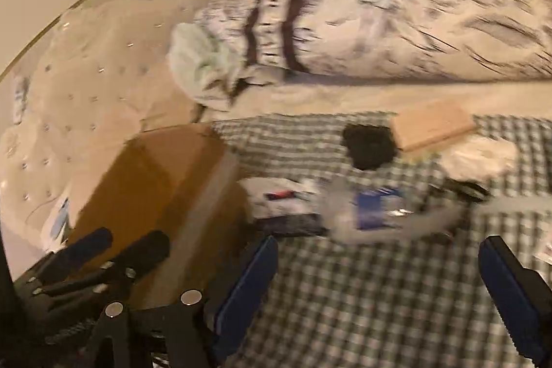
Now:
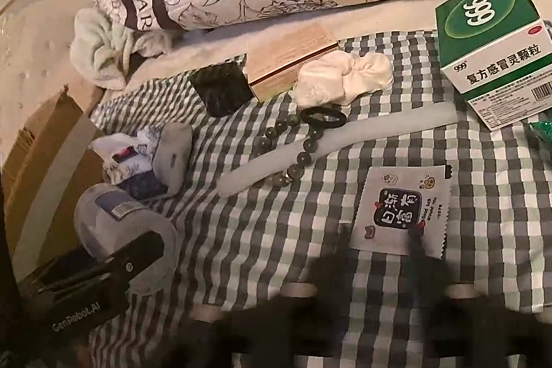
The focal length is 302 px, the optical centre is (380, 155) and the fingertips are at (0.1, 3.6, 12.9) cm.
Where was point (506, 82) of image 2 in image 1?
out of view
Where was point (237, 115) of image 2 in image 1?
[387, 173]
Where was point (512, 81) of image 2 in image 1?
out of view
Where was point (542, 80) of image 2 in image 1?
out of view
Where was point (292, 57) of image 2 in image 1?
[436, 130]
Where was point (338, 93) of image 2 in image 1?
[483, 173]
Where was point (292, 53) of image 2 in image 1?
[436, 127]
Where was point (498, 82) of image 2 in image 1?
out of view
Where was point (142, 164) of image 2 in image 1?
[300, 207]
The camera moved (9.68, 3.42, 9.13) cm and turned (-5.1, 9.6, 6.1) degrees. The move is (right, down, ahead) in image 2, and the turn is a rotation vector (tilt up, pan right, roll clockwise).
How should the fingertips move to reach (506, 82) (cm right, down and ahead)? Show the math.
Same point in image 1: out of view, so can't triangulate
Depth by eye: about 18.6 cm
Right of the camera: about 8.5 cm
Down from the camera: about -5.0 cm
Offset = (right, down, depth) - fingertips = (8.5, -5.0, 18.6) - (0.1, 3.6, 12.9) = (8.4, -8.6, 5.7) cm
Between the fingers? no
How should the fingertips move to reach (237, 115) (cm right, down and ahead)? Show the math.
Same point in image 1: (387, 173)
Lens distortion: too large to triangulate
Depth by eye: about 29.6 cm
Right of the camera: about -15.3 cm
Down from the camera: about -4.4 cm
Offset = (right, down, depth) - fingertips = (-15.3, -4.4, 29.6) - (0.1, 3.6, 12.9) = (-15.4, -8.0, 16.7) cm
Between the fingers? no
